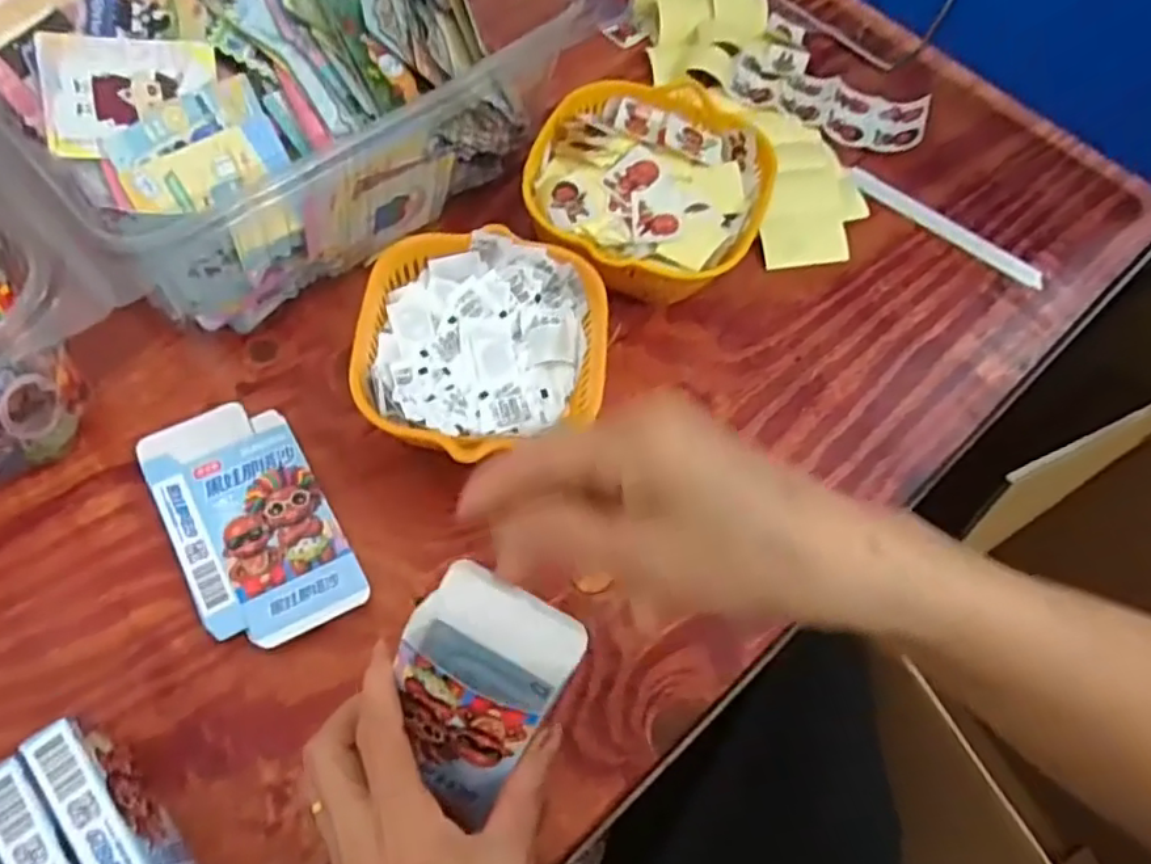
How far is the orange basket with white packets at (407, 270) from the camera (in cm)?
44.4
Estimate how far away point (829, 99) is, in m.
0.577
